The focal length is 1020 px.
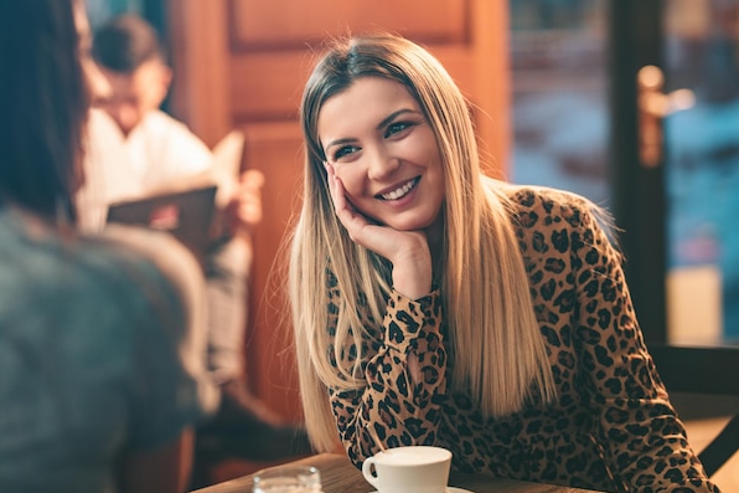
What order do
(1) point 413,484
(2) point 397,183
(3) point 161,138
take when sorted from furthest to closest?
(3) point 161,138, (2) point 397,183, (1) point 413,484

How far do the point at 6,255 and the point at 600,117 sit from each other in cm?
401

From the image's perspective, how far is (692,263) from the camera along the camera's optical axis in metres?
4.02

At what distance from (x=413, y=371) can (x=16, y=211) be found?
702mm

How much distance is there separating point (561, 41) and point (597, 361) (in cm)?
336

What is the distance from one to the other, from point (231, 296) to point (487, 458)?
1821 mm

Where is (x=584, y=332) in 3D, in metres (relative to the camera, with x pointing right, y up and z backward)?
(0.29, -0.12, -1.40)

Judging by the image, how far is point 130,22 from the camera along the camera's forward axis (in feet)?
9.89

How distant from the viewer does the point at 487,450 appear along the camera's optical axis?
1381mm

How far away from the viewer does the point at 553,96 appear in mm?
4571

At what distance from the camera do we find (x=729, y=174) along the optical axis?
405 centimetres

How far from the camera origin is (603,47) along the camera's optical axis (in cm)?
425

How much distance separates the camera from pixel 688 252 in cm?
401

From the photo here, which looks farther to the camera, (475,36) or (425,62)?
(475,36)

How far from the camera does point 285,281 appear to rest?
1.68 metres

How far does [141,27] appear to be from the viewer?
3.03 m

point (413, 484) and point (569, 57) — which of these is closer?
point (413, 484)

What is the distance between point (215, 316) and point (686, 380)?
71.0 inches

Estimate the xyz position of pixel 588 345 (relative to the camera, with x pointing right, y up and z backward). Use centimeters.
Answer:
(30, -13, -138)

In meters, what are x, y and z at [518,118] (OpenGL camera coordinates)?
(0.67, 0.58, -4.62)

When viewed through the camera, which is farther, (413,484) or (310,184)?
(310,184)

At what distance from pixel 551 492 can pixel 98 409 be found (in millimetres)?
645

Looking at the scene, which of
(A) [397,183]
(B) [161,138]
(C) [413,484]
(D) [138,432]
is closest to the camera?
(D) [138,432]
